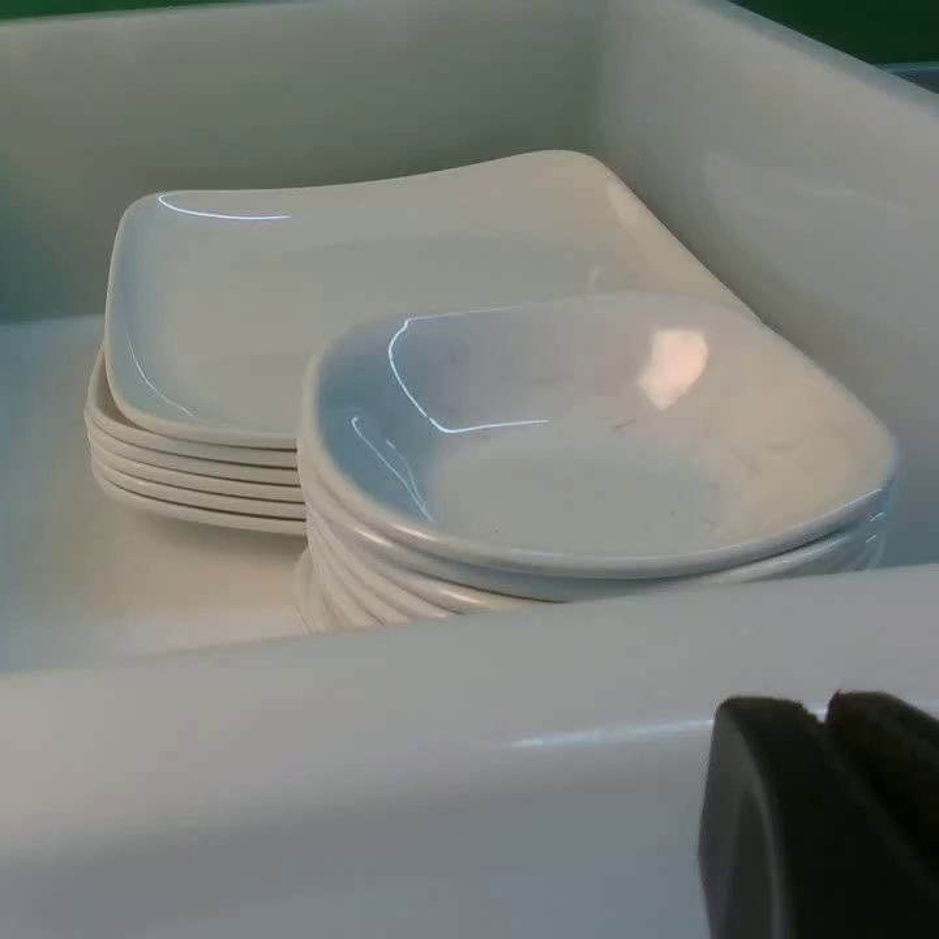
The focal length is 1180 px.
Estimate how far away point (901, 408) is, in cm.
37.5
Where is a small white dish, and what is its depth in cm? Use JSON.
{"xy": [608, 438], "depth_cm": 29.4}
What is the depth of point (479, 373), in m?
0.308
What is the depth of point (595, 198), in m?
0.537
